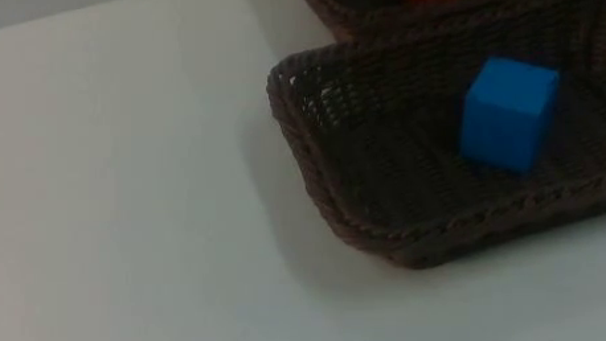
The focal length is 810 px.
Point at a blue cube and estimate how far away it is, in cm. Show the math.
Location: (510, 101)
Endpoints: (493, 165), (519, 62)
Apparent size = √((519 - 493)² + (165 - 62)²) = 106 px
Real size ≈ 6.9 cm
Distance from the camera = focal length · real size / apparent size = 810 · 6.9 / 106 = 52.7 cm
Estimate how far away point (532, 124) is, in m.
0.514
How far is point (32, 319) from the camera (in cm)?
49.5
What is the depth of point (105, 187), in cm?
56.7
